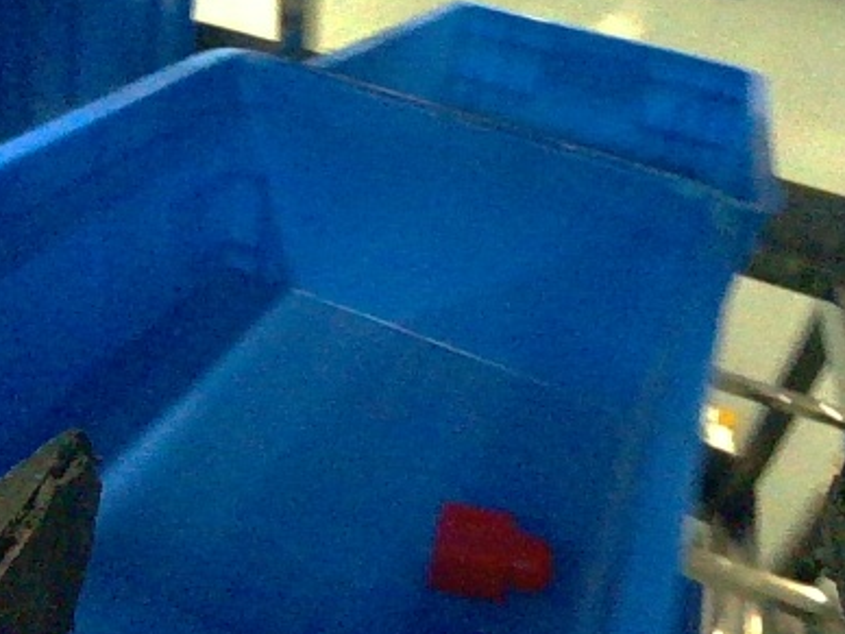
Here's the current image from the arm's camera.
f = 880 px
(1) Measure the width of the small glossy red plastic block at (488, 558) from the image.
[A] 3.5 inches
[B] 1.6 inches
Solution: [B]
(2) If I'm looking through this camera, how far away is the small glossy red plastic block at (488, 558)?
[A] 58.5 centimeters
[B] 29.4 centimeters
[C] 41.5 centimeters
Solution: [C]
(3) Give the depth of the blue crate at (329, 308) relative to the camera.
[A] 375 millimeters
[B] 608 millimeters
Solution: [B]
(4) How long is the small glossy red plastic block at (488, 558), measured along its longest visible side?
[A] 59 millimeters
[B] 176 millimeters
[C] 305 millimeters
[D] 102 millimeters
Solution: [A]
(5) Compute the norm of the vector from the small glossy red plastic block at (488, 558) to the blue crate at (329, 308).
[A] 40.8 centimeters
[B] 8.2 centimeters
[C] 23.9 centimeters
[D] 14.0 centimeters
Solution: [C]
